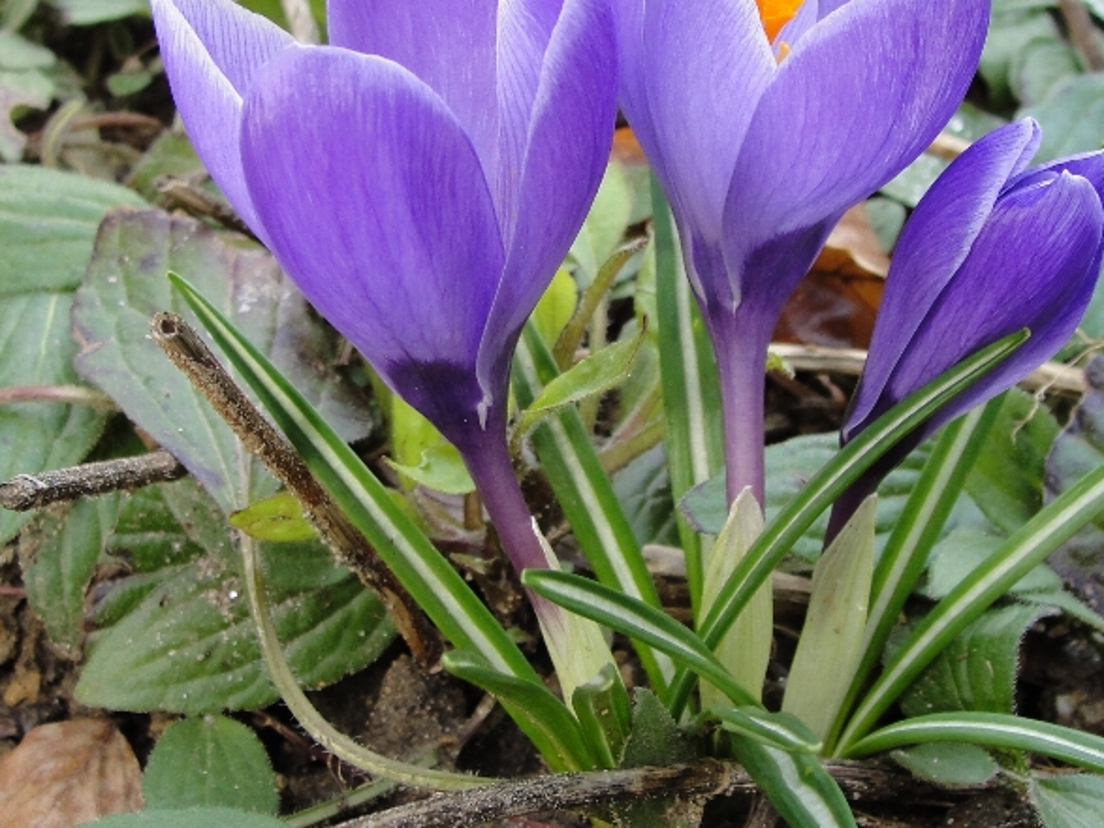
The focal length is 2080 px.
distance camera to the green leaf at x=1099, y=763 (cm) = 21.4
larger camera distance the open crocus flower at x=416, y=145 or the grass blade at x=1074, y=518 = grass blade
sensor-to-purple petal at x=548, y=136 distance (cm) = 18.7
